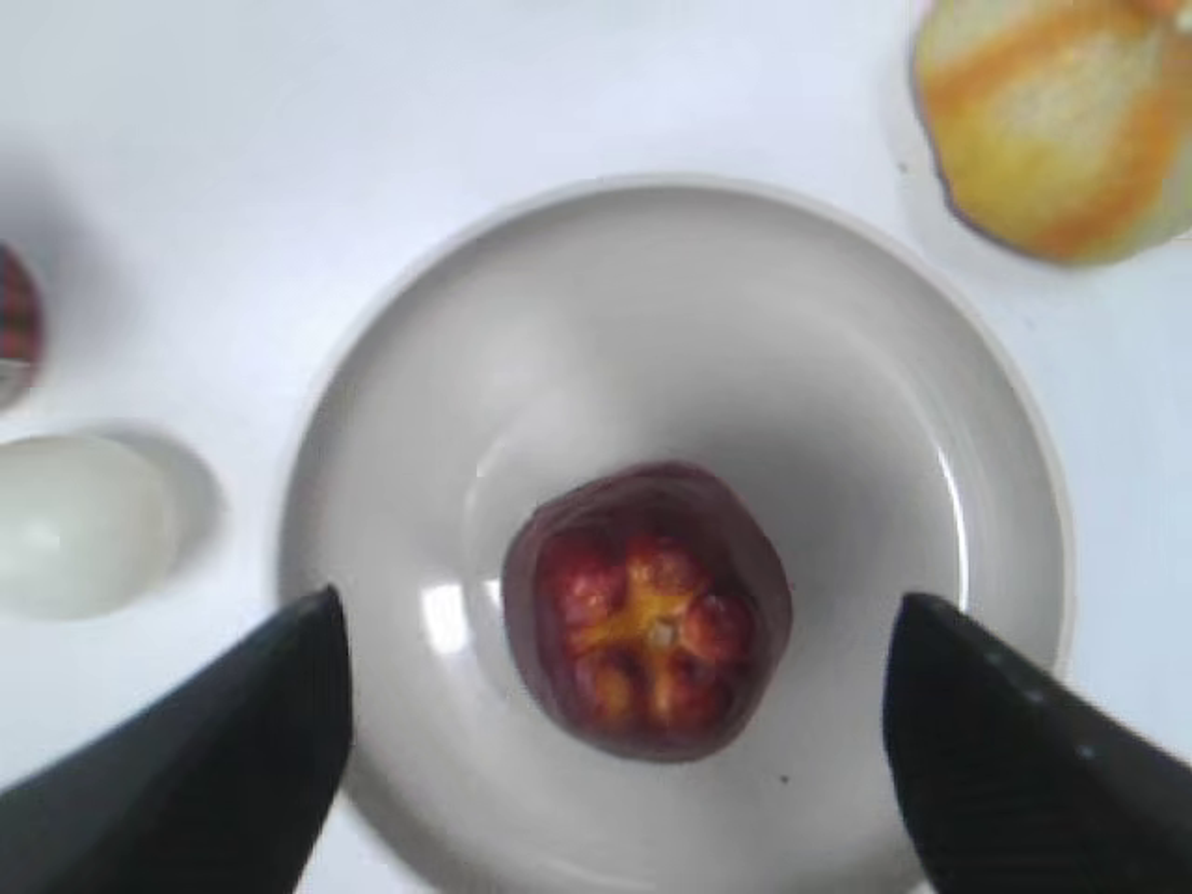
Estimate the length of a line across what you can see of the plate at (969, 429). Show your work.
Physical size ≈ 21.9 cm
Opposite edges: (282, 537), (1066, 537)
Size in the image = 1066 − 282 = 784 px
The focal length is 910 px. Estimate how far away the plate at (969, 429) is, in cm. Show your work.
Distance = focal length × physical size ÷ size in the image = 910 × 21.9 ÷ 784 = 25.4 cm
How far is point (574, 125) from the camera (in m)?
0.266
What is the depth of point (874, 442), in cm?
26.7
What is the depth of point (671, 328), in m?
0.265
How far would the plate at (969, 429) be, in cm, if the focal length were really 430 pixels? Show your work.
Distance = focal length × physical size ÷ size in the image = 430 × 21.9 ÷ 784 = 12.0 cm
